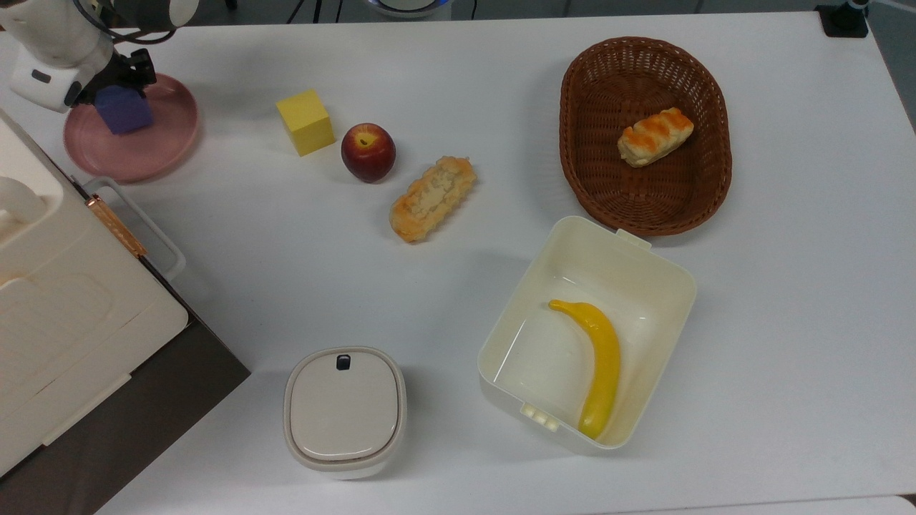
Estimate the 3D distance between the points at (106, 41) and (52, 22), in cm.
11.2
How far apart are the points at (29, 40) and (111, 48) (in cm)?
12.1
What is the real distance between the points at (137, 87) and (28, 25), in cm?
27.6
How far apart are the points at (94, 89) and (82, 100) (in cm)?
9.7
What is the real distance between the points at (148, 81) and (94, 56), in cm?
16.4
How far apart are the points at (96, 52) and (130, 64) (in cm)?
12.0
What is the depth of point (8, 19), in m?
0.633
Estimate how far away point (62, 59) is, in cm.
72.3
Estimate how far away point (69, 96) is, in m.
0.755
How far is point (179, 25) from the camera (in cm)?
72.2
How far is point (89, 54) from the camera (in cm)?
74.0
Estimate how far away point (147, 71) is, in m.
0.888
